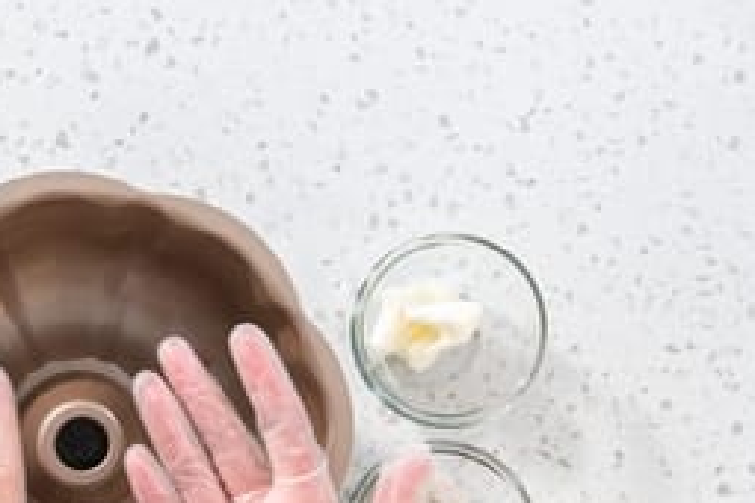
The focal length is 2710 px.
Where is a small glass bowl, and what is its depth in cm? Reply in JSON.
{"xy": [463, 365], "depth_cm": 127.5}
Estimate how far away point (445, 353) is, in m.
1.269
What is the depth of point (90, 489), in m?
1.246
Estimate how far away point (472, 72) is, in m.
1.280
